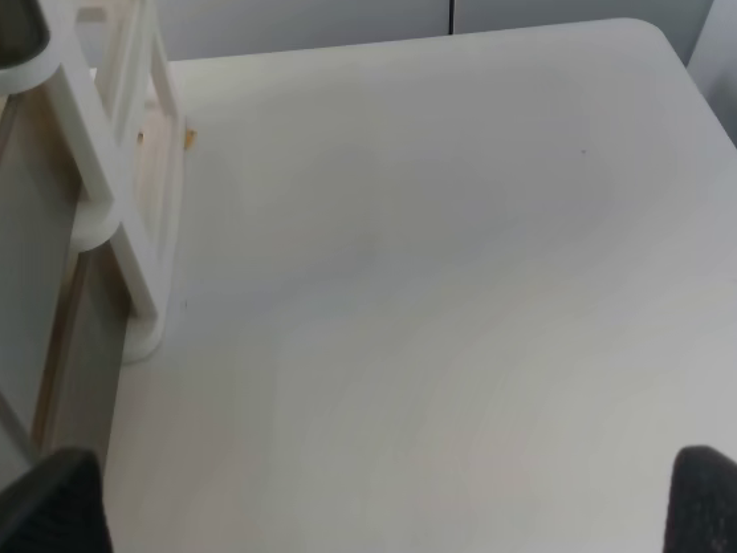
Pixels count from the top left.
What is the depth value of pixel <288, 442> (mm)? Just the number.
374

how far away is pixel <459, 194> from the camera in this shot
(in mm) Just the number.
474

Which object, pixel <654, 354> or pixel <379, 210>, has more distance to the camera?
pixel <379, 210>

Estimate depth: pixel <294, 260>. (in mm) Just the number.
449

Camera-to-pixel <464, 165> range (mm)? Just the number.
491

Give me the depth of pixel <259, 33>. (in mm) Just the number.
640

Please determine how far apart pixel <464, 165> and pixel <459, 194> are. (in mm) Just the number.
26

